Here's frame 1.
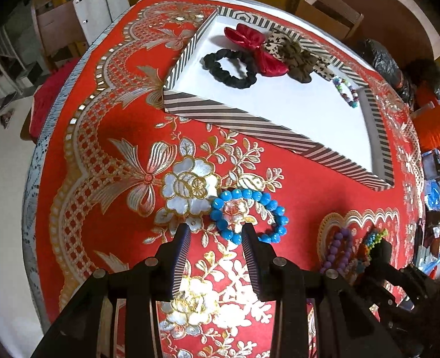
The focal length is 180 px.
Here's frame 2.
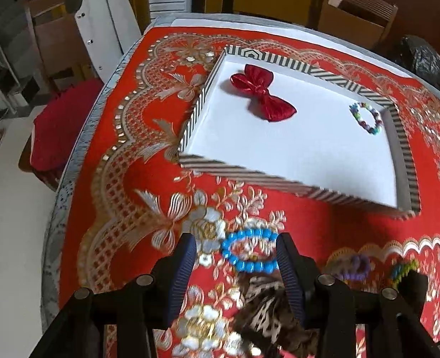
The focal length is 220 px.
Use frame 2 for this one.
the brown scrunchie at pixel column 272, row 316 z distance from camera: 0.18 meters
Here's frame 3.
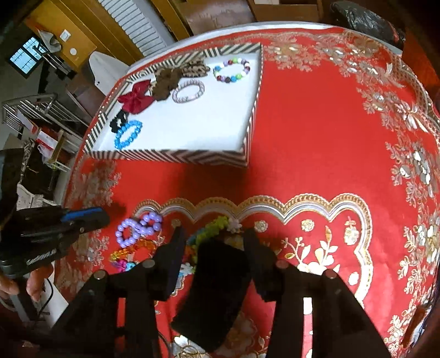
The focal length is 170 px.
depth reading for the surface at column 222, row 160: 0.16 meters
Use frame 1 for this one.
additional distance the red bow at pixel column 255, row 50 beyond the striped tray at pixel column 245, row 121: 0.04 meters
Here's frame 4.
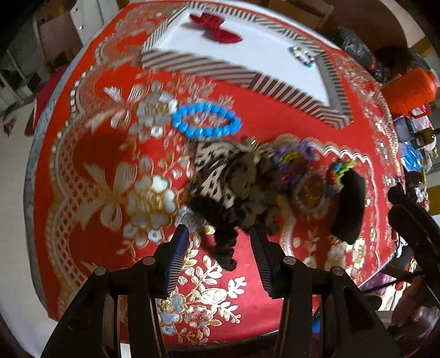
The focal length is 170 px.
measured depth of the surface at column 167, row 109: 0.17 meters
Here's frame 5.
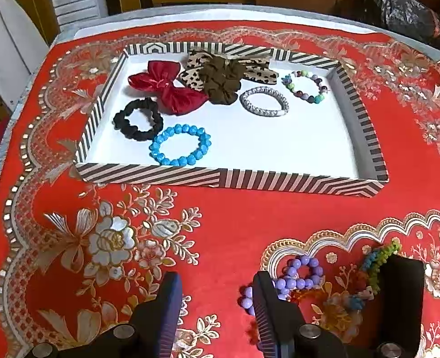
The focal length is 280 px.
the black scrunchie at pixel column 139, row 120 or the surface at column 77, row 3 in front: the black scrunchie at pixel column 139, row 120
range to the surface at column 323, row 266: 0.24 meters
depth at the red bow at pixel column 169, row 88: 0.33 meters
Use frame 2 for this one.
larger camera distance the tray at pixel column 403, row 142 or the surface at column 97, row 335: the tray at pixel column 403, row 142
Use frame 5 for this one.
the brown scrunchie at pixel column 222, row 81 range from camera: 0.34 meters
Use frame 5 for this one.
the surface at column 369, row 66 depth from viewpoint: 0.46 meters
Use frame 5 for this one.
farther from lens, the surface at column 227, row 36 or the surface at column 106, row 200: the surface at column 227, row 36
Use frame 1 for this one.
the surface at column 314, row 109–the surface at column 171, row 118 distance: 0.19 meters
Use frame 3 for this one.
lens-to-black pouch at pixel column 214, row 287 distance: 0.12 meters
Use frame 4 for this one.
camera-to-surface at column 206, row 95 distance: 0.18 meters
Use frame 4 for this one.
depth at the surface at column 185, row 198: 0.16 meters
